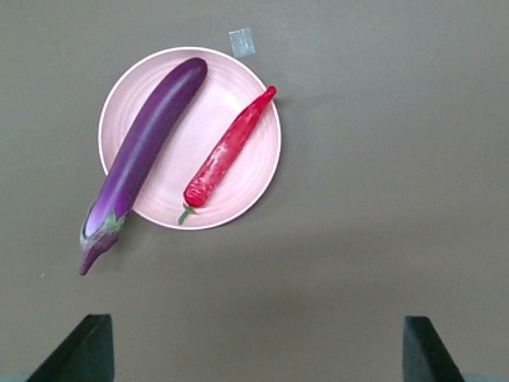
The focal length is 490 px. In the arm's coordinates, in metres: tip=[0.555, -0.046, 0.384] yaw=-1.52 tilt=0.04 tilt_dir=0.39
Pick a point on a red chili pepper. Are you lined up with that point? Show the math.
Red chili pepper: at (229, 147)
Going straight down, the gripper lands at: (287, 180)
Gap right in the image: about -0.061 m
Gap up in the image: about 0.039 m
Image right, in the arm's axes = (cos(yaw), sin(yaw)) = (cos(-1.52), sin(-1.52)) = (0.051, -0.999)
Image up, in the arm's axes = (-sin(yaw), cos(yaw)) = (0.999, 0.051)
Move = gap right * image right + gap up * image up = -0.061 * (0.051, -0.999) + 0.039 * (0.999, 0.051) = (0.036, 0.063) m
Target = tip + move = (0.555, -0.046) + (0.036, 0.063) = (0.591, 0.017) m
Length of the move = sqrt(0.036^2 + 0.063^2) = 0.073 m
Lined up (within 0.02 m)? 0.073 >= 0.02, so no
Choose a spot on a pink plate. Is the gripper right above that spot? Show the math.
Pink plate: at (231, 85)
Going straight down, the gripper lands at: (287, 180)
Gap right in the image: about -0.060 m
Gap up in the image: about 0.107 m
Image right, in the arm's axes = (cos(yaw), sin(yaw)) = (cos(-1.52), sin(-1.52)) = (0.051, -0.999)
Image up, in the arm's axes = (-sin(yaw), cos(yaw)) = (0.999, 0.051)
Move = gap right * image right + gap up * image up = -0.060 * (0.051, -0.999) + 0.107 * (0.999, 0.051) = (0.104, 0.065) m
Target = tip + move = (0.555, -0.046) + (0.104, 0.065) = (0.659, 0.019) m
Length of the move = sqrt(0.104^2 + 0.065^2) = 0.123 m
Lined up (within 0.02 m)? 0.123 >= 0.02, so no
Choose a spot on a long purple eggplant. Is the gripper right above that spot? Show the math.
Long purple eggplant: at (158, 116)
Going straight down, the gripper lands at: (287, 180)
Gap right in the image: about -0.130 m
Gap up in the image: about 0.075 m
Image right, in the arm's axes = (cos(yaw), sin(yaw)) = (cos(-1.52), sin(-1.52)) = (0.051, -0.999)
Image up, in the arm's axes = (-sin(yaw), cos(yaw)) = (0.999, 0.051)
Move = gap right * image right + gap up * image up = -0.130 * (0.051, -0.999) + 0.075 * (0.999, 0.051) = (0.068, 0.134) m
Target = tip + move = (0.555, -0.046) + (0.068, 0.134) = (0.623, 0.088) m
Length of the move = sqrt(0.068^2 + 0.134^2) = 0.150 m
Lined up (within 0.02 m)? 0.150 >= 0.02, so no
